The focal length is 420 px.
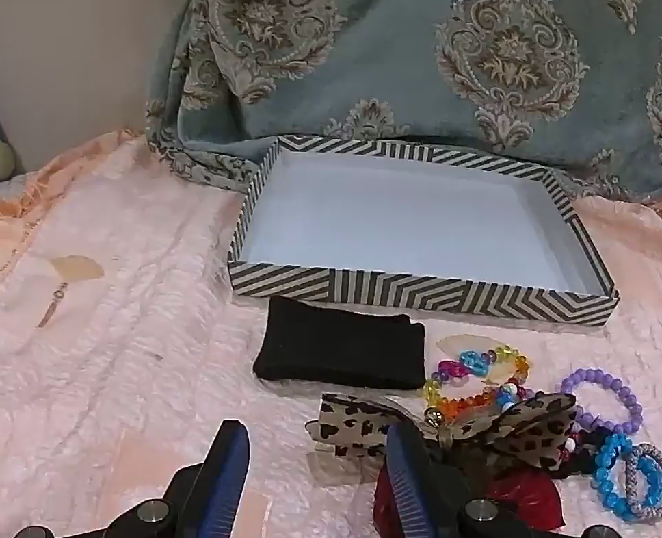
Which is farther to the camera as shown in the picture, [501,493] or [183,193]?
[183,193]

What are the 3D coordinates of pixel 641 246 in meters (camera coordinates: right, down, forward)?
(0.392, -0.043, 0.426)

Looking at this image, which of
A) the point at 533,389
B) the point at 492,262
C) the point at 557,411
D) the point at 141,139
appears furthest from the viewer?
the point at 141,139

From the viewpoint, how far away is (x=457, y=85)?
1.542ft

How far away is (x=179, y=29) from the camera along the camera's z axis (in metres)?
0.46

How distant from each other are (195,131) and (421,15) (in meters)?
0.33

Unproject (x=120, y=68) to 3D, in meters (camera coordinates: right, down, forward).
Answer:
(-0.323, -0.325, 0.549)

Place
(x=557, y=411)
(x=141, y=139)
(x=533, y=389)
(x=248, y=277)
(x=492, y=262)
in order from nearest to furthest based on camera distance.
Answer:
(x=557, y=411), (x=533, y=389), (x=248, y=277), (x=492, y=262), (x=141, y=139)

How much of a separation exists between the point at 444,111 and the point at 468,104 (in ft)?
0.11

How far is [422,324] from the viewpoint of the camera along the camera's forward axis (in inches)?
12.30

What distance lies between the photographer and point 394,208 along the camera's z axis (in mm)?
428

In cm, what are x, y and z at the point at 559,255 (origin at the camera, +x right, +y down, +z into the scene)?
(23.7, -2.0, 39.2)

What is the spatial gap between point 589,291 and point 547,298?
8.5 centimetres

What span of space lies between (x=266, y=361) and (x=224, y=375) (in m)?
0.03

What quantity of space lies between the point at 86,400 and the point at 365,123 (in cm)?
43.0

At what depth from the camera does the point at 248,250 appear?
1.184 feet

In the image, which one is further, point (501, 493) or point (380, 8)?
point (380, 8)

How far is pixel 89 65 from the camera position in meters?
0.54

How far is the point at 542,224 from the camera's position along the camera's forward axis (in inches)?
16.92

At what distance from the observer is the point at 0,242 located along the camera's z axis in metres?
0.38

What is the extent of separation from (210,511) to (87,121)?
0.72 meters

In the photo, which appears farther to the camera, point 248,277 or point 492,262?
point 492,262

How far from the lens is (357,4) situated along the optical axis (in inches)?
17.90
